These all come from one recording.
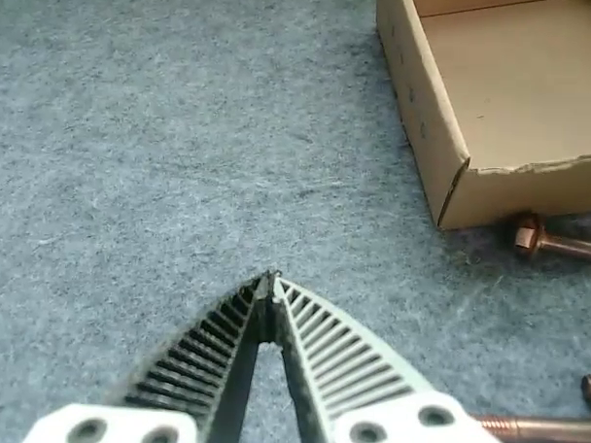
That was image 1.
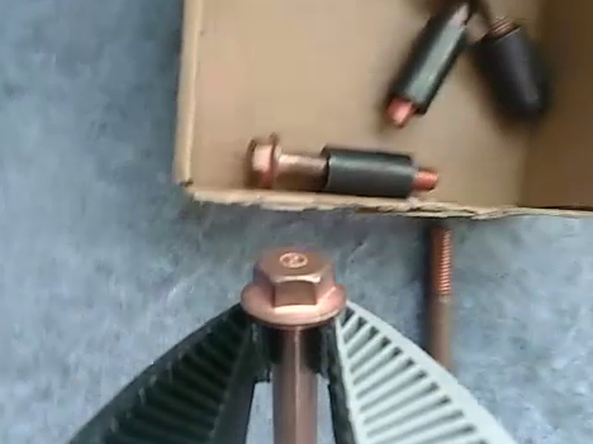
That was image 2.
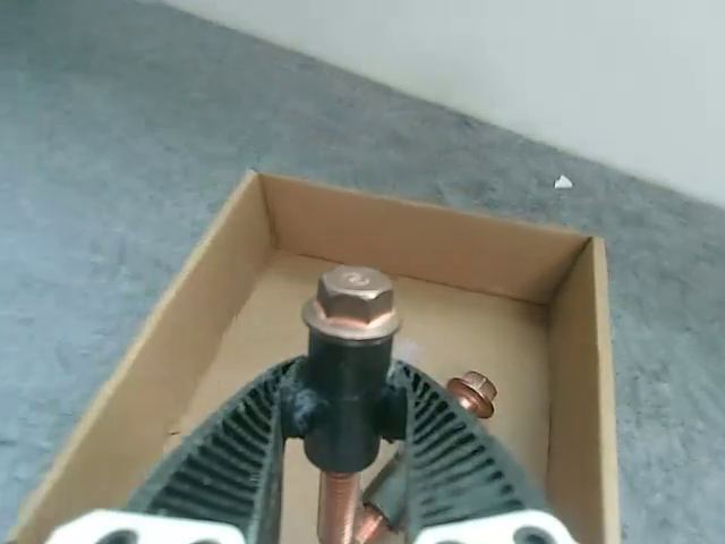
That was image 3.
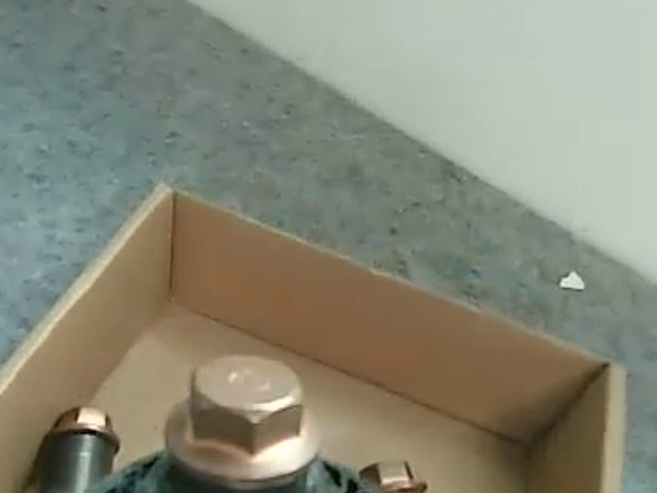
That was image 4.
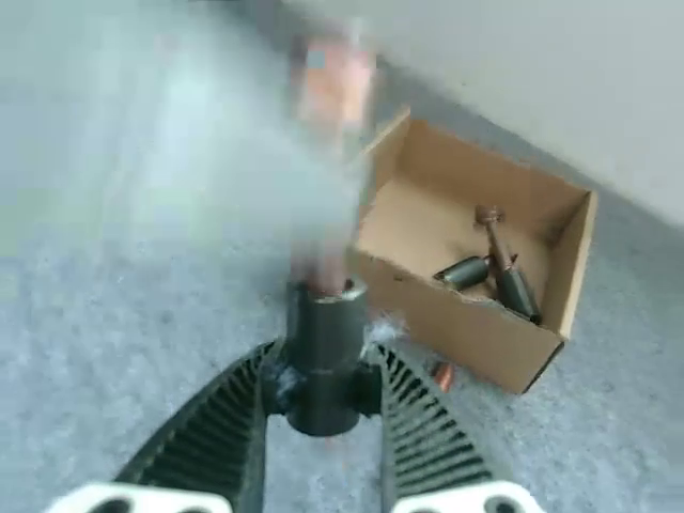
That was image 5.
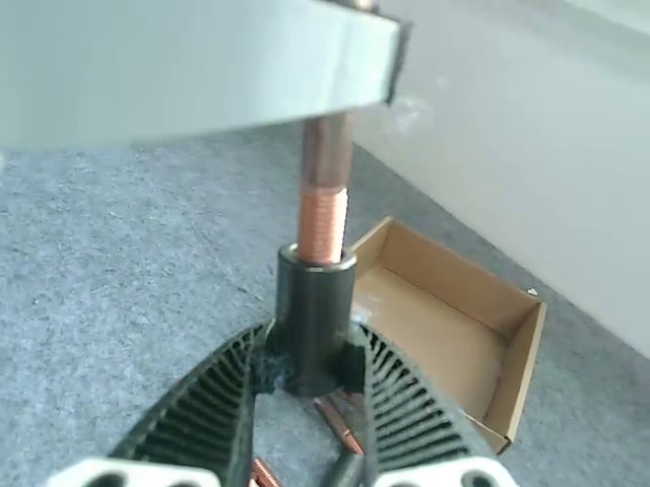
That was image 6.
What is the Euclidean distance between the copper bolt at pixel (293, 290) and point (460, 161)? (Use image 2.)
roughly 14.7 cm

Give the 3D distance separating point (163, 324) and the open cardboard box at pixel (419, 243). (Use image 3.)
roughly 11.2 cm

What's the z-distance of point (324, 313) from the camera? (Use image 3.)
roughly 10.4 cm

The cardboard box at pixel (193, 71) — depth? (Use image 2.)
roughly 16.7 cm

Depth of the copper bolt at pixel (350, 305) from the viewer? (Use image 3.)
roughly 10.1 cm

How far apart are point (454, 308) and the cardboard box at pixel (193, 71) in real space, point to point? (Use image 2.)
roughly 14.7 cm

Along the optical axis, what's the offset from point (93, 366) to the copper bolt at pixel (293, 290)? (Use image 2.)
roughly -9.8 cm

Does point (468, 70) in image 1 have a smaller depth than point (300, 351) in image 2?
no

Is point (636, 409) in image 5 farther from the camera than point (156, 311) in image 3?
yes

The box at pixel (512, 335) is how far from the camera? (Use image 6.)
roughly 39.4 cm

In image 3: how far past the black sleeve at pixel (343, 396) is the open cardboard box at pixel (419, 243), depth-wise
roughly 12.5 cm

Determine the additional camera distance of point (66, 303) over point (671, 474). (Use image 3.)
roughly 4.5 cm

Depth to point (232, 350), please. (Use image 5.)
roughly 25.2 cm

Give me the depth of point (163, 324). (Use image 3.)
roughly 17.5 cm

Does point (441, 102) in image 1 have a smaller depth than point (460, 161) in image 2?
yes

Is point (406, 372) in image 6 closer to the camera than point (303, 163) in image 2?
yes

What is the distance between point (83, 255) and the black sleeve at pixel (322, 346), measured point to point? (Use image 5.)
roughly 23.5 cm

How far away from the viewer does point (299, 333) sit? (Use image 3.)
roughly 22.7 cm

